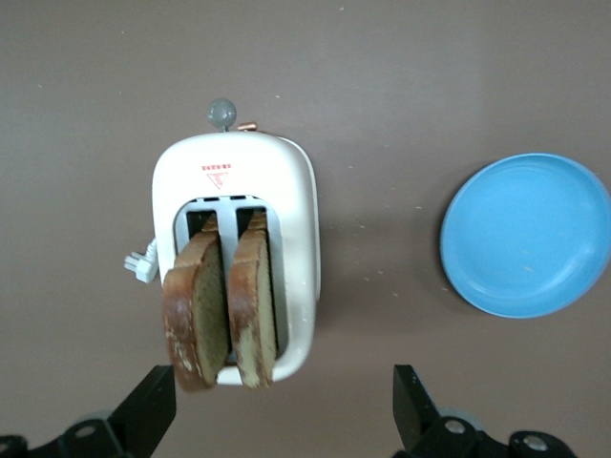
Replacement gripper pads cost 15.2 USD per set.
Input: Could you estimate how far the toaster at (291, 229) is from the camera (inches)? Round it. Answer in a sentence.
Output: The toaster at (291, 229) sits 12 inches from the camera.
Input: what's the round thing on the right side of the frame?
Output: It's a blue plate.
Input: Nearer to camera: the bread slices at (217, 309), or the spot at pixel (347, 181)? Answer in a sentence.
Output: The nearer to the camera, of the bread slices at (217, 309) and the spot at pixel (347, 181), is the bread slices at (217, 309).
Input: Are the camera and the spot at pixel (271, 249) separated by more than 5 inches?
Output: yes
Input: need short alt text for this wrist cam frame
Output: Top-down view of a toaster holding two slices of bread, with a blue plate beside it and black gripper fingers at the bottom edge.
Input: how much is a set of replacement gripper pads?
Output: 15.2 USD
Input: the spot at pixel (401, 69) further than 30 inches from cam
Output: no
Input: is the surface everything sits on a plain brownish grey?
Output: Yes, it is.
